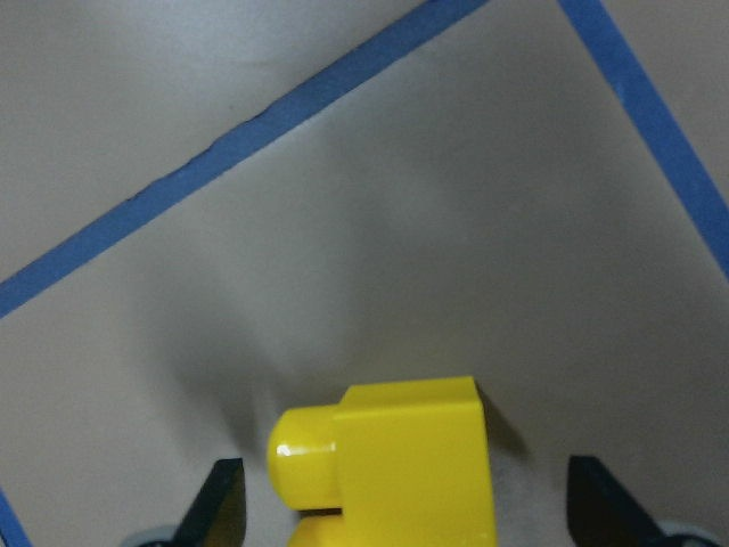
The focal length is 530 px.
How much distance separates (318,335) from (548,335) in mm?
68

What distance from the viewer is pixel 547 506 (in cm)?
15.5

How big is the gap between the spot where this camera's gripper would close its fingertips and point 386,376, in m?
0.03

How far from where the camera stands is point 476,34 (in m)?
0.15

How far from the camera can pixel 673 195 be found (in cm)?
15.0

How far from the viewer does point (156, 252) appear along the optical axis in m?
0.17

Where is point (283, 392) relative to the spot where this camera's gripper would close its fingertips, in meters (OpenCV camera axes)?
(-0.039, -0.021, 0.004)

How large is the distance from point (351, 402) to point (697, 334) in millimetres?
100

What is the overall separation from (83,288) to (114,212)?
27mm

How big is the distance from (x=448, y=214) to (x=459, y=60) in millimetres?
45

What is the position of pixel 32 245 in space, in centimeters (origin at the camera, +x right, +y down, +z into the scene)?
(-11.0, -1.0, 17.3)

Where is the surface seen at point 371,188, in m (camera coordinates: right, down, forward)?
(0.001, -0.026, 0.159)

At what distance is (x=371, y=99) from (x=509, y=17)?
0.151 feet

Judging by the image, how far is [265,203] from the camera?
16.3 cm

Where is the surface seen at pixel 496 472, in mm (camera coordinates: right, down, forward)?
(38, 59, 157)

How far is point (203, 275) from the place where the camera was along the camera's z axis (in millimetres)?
166

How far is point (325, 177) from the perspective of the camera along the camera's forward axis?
161 mm

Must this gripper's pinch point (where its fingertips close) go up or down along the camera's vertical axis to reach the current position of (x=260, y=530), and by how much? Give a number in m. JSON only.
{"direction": "down", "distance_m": 0.023}

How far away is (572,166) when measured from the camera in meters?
0.15

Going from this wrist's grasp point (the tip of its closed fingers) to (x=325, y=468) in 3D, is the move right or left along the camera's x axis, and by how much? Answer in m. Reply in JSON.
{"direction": "left", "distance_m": 0.024}

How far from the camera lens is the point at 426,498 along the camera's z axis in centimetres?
13.2

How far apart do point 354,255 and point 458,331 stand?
0.04m
